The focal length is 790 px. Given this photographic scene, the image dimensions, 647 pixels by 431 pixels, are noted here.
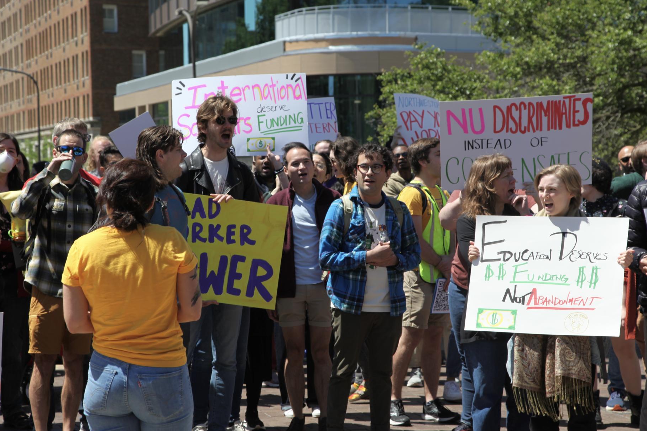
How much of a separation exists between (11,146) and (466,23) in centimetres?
2201

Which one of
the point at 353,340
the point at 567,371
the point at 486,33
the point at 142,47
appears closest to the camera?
the point at 567,371

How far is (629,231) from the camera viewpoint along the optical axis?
16.0 feet

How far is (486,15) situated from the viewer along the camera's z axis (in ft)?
80.0

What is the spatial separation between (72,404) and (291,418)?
1896mm

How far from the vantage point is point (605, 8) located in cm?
1967

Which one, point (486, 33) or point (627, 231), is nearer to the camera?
point (627, 231)

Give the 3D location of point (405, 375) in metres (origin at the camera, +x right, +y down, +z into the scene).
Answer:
(0.69, 1.36, 6.69)

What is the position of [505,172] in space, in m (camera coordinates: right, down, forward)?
(1.17, -0.28, 5.06)

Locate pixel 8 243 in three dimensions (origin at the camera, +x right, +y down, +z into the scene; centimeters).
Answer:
(-260, 23, 654)

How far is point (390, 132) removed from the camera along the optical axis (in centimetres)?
2659

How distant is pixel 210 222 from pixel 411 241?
4.71 feet

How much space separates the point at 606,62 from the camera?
62.9ft

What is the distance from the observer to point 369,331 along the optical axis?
547cm

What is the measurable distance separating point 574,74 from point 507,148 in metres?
15.7

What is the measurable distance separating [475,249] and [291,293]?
1.63 metres

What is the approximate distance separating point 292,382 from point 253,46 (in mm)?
33083

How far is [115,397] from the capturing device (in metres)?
3.51

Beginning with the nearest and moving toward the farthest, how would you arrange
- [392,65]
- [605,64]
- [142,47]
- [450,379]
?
1. [450,379]
2. [605,64]
3. [392,65]
4. [142,47]

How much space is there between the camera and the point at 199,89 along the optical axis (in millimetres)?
7085

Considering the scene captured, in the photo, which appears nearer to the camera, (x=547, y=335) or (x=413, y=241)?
(x=547, y=335)

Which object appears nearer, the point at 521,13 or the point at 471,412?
the point at 471,412

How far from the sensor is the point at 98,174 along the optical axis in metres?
7.13
